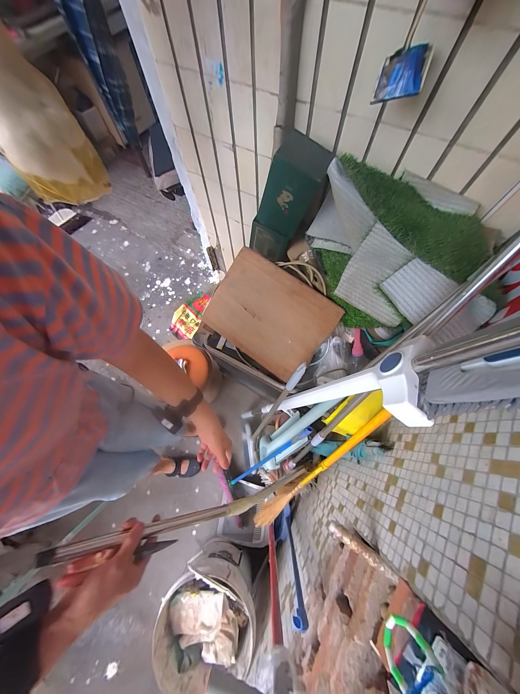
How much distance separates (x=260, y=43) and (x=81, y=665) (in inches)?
87.93

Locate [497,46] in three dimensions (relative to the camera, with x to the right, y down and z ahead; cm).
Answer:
(40.6, -51.3, 38.5)

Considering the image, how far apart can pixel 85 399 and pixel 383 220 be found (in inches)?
29.10

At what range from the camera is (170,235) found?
167.4 cm

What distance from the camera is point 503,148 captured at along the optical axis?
472mm

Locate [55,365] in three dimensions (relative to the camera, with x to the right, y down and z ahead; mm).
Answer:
(-236, 21, 260)

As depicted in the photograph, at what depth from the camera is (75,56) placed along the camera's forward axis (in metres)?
1.409

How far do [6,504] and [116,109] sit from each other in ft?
2.748

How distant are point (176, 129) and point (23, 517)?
44.58 inches

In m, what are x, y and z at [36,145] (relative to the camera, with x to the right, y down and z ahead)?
(-0.535, -0.483, 0.541)

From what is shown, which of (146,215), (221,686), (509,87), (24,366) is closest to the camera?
(24,366)

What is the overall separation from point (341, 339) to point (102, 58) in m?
0.872

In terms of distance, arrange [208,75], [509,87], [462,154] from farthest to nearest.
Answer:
1. [208,75]
2. [462,154]
3. [509,87]

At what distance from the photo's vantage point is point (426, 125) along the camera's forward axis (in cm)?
49.5

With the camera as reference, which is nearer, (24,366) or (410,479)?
(24,366)

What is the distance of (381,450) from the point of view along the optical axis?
61.2 cm

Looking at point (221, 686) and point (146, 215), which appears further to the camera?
point (146, 215)

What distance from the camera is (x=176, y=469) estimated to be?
1171mm

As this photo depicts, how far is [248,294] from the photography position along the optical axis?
2.433ft

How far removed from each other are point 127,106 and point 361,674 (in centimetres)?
129.2

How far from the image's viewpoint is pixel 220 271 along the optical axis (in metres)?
1.515

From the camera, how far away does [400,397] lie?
0.330 metres

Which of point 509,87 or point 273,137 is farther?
point 273,137
